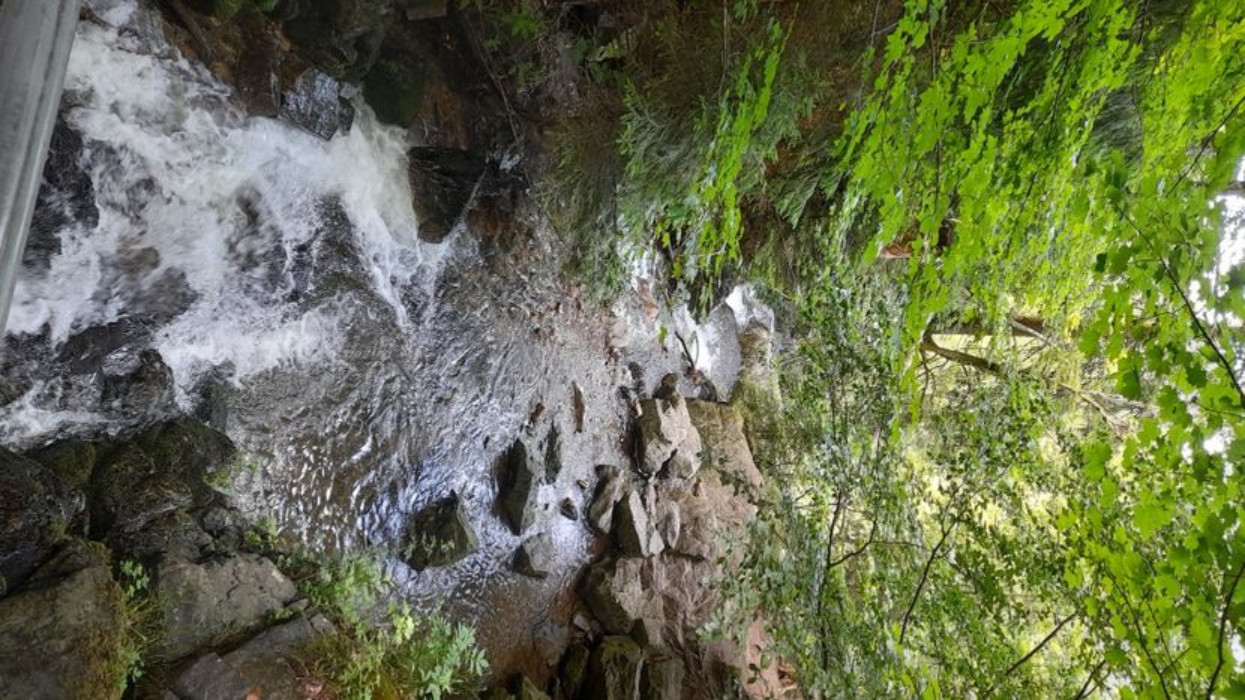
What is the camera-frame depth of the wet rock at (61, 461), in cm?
364.6
